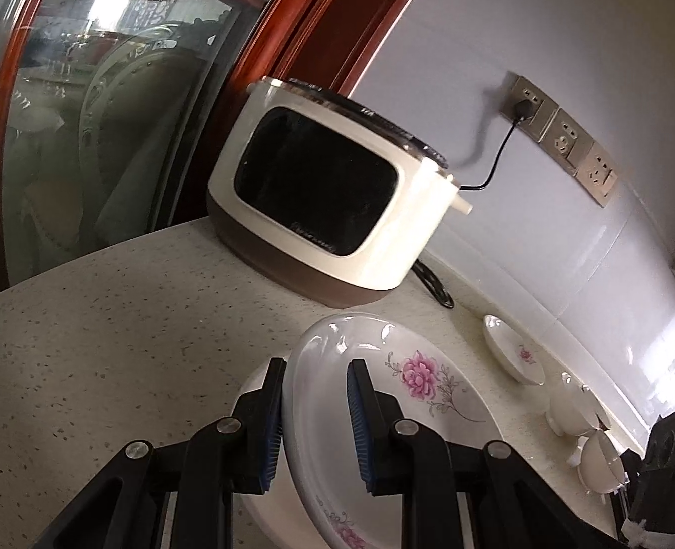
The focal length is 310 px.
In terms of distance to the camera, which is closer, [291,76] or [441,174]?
[441,174]

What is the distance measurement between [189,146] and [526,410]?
0.610m

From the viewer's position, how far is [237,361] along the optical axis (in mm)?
185

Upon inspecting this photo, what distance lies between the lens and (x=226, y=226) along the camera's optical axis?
251mm

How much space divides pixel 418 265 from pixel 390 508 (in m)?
0.416

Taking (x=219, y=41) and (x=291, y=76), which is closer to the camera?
(x=219, y=41)

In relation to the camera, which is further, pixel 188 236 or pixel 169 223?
pixel 169 223

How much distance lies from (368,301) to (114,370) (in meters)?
0.216

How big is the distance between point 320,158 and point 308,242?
2.43 inches

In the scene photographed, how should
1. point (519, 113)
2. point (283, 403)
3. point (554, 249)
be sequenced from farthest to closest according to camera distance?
point (554, 249)
point (519, 113)
point (283, 403)

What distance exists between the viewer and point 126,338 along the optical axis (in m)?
0.148

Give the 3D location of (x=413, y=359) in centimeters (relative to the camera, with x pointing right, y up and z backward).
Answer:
(4.5, -4.9, -17.3)

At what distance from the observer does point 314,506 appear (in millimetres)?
68

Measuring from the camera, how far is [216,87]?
0.353 m

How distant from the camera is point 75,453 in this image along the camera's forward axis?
3.23 inches

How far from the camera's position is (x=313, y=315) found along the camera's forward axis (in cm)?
26.8

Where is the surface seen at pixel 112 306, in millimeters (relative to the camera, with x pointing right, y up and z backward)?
(-142, -19, -158)

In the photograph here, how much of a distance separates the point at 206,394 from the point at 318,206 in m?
0.144

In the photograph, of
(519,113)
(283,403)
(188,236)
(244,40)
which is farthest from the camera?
(519,113)

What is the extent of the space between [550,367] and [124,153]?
2.832 ft

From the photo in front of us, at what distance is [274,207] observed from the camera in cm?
22.0

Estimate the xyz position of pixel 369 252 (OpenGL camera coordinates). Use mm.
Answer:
(25, 16, -235)

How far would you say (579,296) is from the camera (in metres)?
0.443
